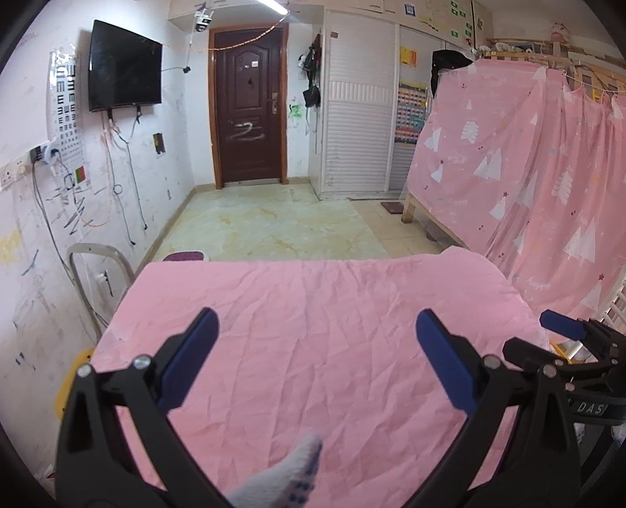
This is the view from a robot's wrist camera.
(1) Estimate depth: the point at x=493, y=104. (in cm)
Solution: Around 104 cm.
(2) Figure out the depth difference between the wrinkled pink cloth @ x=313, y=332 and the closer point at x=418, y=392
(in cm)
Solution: I'd say 6 cm.
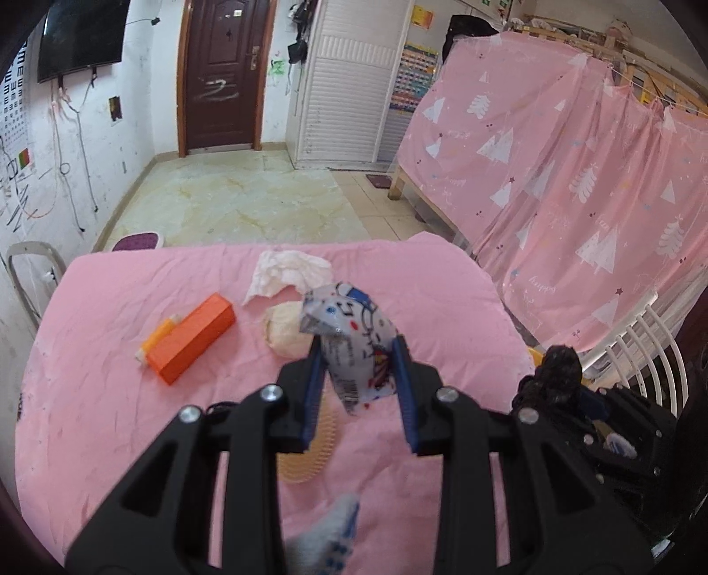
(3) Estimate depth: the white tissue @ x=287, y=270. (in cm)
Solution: Around 27 cm.
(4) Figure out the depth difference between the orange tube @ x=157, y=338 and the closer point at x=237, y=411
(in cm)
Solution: I'd say 11 cm.
